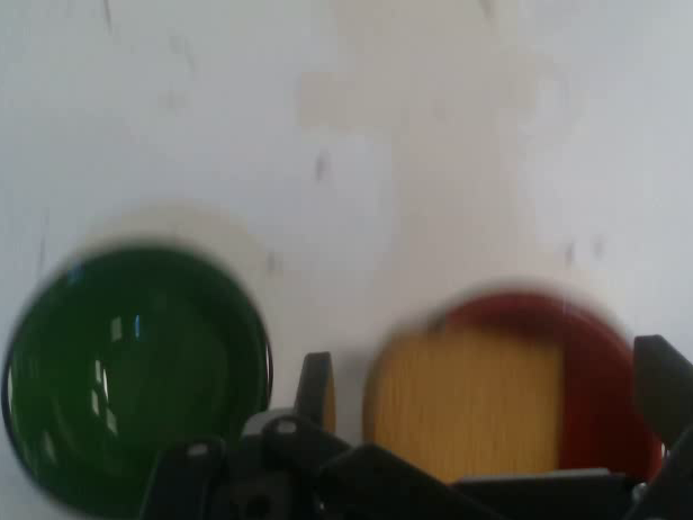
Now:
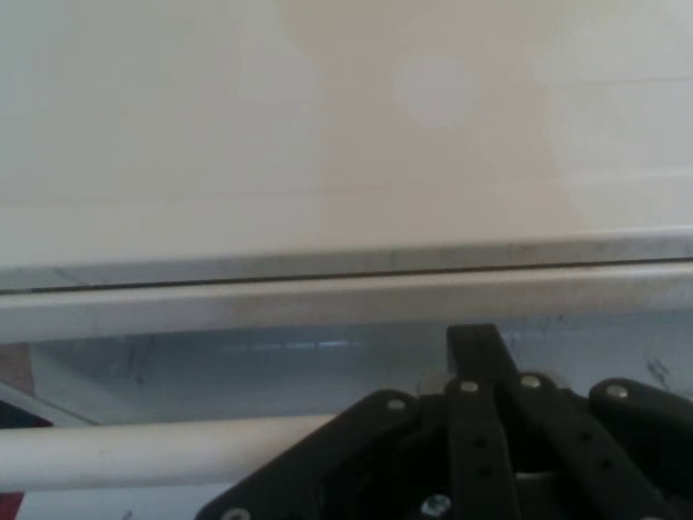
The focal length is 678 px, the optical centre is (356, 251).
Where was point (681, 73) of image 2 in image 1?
out of view
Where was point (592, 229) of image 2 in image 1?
out of view
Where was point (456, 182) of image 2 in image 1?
out of view
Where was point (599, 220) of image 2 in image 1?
out of view
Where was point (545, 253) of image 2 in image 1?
out of view
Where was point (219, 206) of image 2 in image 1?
out of view
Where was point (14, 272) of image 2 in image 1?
out of view
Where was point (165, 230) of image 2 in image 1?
out of view
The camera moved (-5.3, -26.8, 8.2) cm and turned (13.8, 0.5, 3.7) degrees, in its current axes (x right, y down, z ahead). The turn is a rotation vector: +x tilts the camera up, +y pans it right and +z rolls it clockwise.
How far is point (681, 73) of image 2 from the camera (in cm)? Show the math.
In image 1: out of view, so can't triangulate
Depth by eye ~ 21.4 cm
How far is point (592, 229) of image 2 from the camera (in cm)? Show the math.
In image 1: out of view, so can't triangulate
Depth by eye ~ 19.4 cm
